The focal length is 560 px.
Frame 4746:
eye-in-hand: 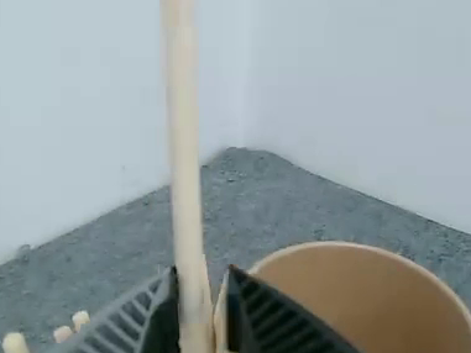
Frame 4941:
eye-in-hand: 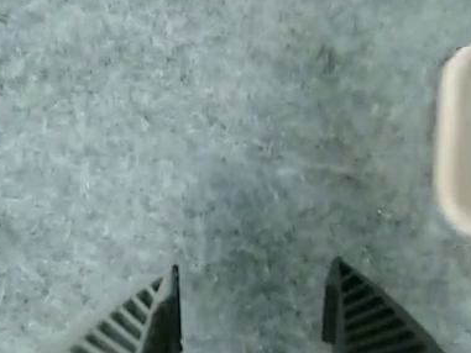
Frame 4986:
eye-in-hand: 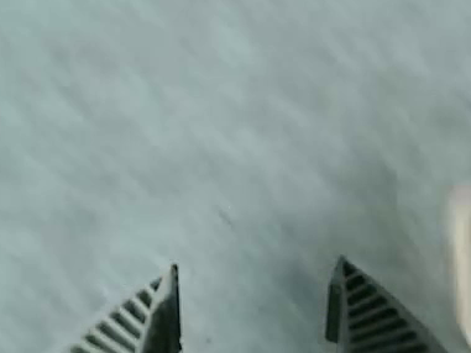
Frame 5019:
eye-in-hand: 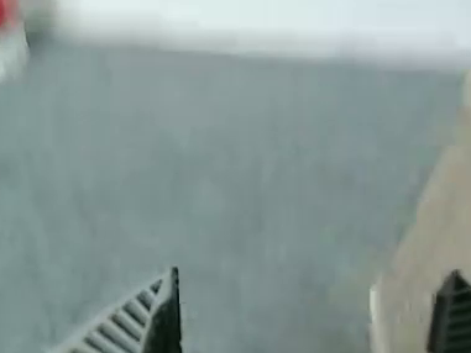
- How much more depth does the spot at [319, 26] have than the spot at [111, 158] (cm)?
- 9.6 cm, approximately.
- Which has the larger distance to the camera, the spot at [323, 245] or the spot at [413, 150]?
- That's the spot at [413, 150].
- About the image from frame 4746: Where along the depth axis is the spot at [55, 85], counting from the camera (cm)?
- Its depth is about 42.3 cm.
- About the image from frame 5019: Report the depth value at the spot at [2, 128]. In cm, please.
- About 41.7 cm from the camera.
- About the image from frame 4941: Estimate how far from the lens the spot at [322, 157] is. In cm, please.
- I'd estimate 18.7 cm.
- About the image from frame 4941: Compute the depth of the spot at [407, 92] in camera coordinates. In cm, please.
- Maybe 19.5 cm.
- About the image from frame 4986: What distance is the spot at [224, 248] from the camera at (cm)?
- 20.3 cm, roughly.
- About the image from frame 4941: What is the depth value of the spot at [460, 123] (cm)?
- That's 18.3 cm.
